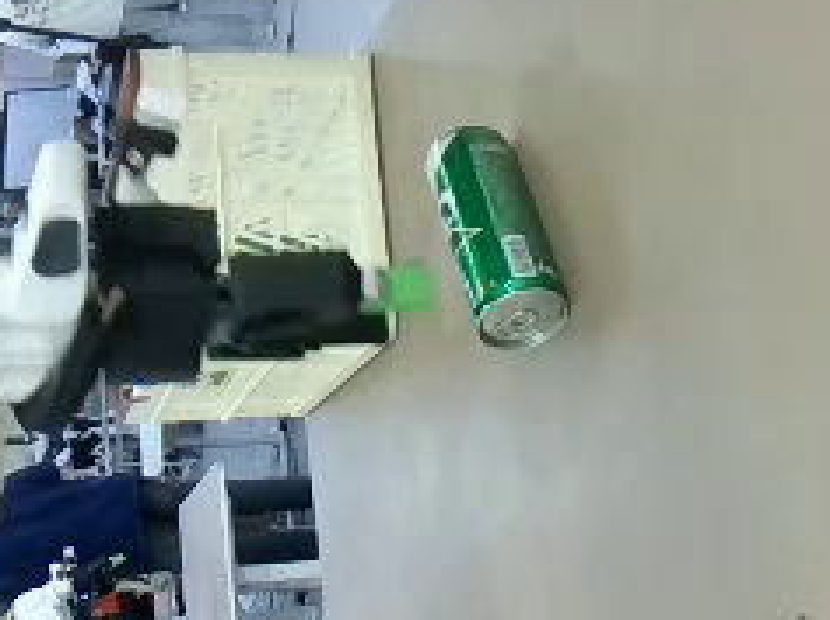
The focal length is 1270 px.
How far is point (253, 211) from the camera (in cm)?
95.2
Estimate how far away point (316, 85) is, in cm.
98.9
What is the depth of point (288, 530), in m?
3.611
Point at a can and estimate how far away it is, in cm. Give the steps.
Pixel: (495, 229)
Opposite edges: (460, 126), (533, 345)
Size in pixels = sqrt((533 - 460)**2 + (345 - 126)**2) = 231 px
Actual size ~ 13.0 cm
Distance from the camera = focal length * actual size / size in pixels = 1270 * 13.0 / 231 = 71.5 cm
